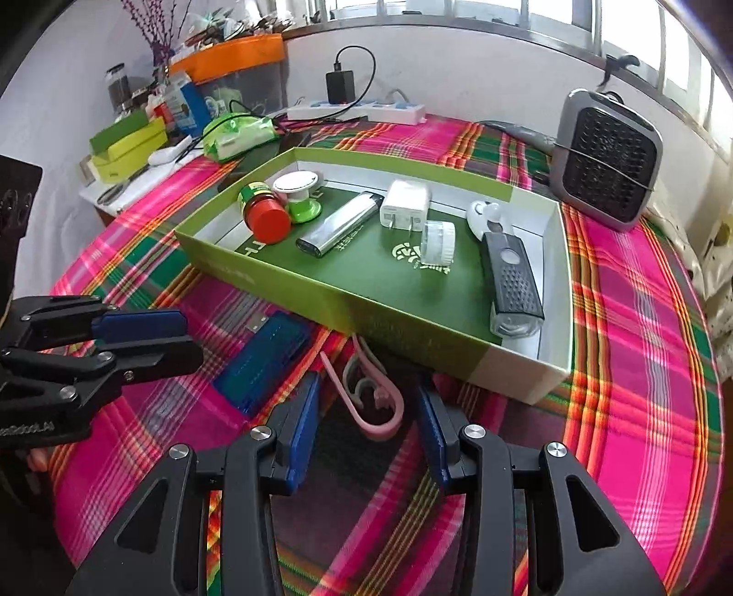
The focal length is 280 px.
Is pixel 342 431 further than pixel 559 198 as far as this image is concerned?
No

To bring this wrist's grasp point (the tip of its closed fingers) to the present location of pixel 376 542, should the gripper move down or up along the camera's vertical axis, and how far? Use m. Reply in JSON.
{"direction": "down", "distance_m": 0.057}

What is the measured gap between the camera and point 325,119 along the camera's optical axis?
0.410 metres

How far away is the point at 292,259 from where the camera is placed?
18.0cm

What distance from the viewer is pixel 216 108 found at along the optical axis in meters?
0.456

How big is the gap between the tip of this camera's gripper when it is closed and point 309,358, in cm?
3.2

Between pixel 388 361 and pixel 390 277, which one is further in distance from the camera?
pixel 390 277

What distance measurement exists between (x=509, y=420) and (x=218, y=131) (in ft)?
1.523

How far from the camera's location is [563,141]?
185 mm

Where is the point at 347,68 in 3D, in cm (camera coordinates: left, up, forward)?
(3.7, 51.1, 44.3)

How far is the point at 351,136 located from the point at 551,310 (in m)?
0.338

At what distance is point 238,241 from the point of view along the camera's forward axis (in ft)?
0.647

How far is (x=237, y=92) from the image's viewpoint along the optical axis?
42.8 centimetres

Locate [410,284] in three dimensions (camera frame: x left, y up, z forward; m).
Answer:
(-0.027, 0.014, 0.162)

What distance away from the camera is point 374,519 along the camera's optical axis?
0.295 ft

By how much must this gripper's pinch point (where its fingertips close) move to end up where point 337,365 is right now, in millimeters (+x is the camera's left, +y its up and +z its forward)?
(14, 8, 6)

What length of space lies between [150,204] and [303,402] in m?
0.371

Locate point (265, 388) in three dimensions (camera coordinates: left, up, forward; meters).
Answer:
(0.044, -0.036, 0.117)

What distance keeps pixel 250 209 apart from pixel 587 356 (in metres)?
0.237

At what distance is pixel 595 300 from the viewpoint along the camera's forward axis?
0.149m

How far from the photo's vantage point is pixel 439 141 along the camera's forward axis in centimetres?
32.5

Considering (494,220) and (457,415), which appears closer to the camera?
(457,415)

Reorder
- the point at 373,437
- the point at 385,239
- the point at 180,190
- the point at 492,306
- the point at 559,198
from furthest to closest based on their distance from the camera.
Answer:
1. the point at 180,190
2. the point at 559,198
3. the point at 385,239
4. the point at 492,306
5. the point at 373,437

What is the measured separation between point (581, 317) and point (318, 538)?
0.619ft

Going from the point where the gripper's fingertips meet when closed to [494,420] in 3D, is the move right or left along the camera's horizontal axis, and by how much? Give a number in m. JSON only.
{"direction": "right", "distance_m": 0.058}

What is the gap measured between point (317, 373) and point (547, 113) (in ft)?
1.795

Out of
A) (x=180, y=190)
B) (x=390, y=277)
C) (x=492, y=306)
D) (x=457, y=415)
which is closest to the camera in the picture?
(x=457, y=415)
